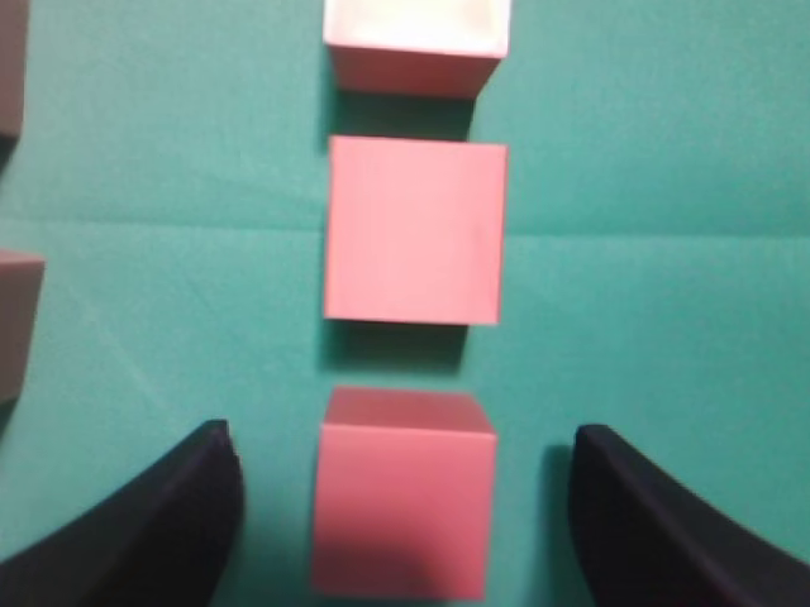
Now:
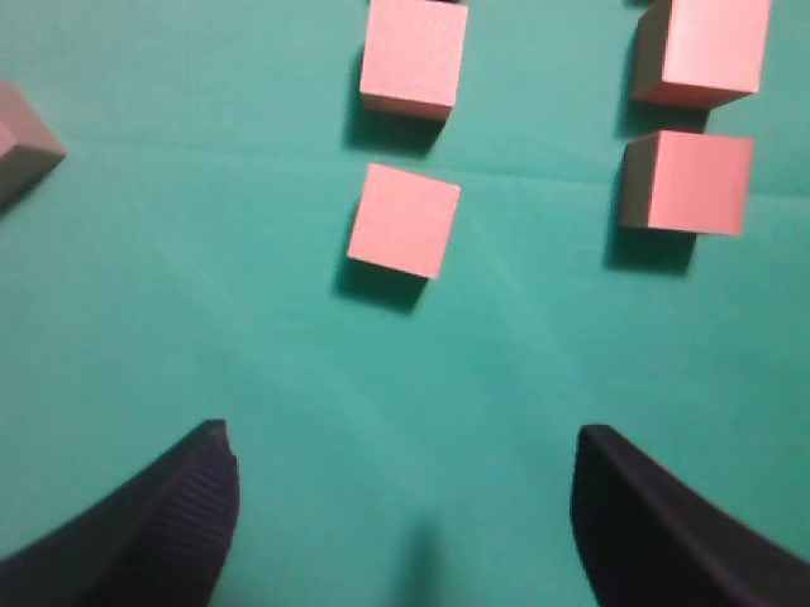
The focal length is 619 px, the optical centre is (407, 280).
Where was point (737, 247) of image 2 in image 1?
[536, 323]
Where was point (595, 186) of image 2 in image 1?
[295, 234]
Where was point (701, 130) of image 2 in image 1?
[463, 136]
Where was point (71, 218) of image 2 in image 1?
out of view
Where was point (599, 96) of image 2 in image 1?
[289, 84]
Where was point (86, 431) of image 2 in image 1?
out of view
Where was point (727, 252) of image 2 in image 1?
[520, 332]
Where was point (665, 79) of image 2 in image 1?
[336, 41]
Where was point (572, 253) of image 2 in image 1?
[266, 347]
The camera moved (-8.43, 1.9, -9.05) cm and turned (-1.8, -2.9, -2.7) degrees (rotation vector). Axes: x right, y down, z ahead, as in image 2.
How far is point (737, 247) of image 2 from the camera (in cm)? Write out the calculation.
In image 1: (536, 323)
Lens distortion: small
Corrected for the turn = (536, 323) rotated by (1.8, 2.9, 2.7) degrees = (567, 311)
Parallax in x = 567 − 737 = -170 px
Pixels from centre = 567 − 407 = 160 px
Depth = (focal length × move right − pixels from centre × move ahead) ÷ parallax = (619 × (-8.43) − 160 × (-9.05)) ÷ (-170) = (-5218.17 − (-1448)) ÷ (-170) = -3770.17 ÷ (-170) = 22.2 cm
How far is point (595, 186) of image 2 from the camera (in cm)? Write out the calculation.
In image 1: (295, 234)
Lens distortion: small
Corrected for the turn = (295, 234) rotated by (1.8, 2.9, 2.7) degrees = (330, 210)
Parallax in x = 330 − 595 = -265 px
Pixels from centre = 330 − 407 = -77 px
Depth = (focal length × move right − pixels from centre × move ahead) ÷ parallax = (619 × (-8.43) − (-77) × (-9.05)) ÷ (-265) = (-5218.17 − 696.85) ÷ (-265) = -5915.02 ÷ (-265) = 22.3 cm
